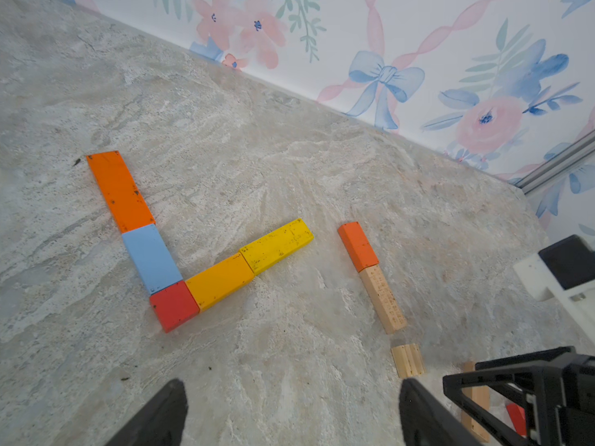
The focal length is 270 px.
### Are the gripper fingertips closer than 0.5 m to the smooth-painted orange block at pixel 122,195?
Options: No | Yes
Yes

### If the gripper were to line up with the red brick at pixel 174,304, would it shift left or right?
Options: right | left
left

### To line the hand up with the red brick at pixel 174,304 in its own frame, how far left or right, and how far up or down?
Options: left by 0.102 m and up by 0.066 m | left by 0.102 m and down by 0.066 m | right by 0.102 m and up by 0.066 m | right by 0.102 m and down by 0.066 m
left by 0.102 m and down by 0.066 m

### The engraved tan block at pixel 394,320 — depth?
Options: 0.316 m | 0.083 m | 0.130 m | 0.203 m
0.316 m

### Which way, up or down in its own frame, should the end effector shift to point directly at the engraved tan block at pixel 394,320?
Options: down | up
down

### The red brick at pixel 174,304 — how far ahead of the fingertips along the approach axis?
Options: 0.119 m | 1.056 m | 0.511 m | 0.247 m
0.119 m

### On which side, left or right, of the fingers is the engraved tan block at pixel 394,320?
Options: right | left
right

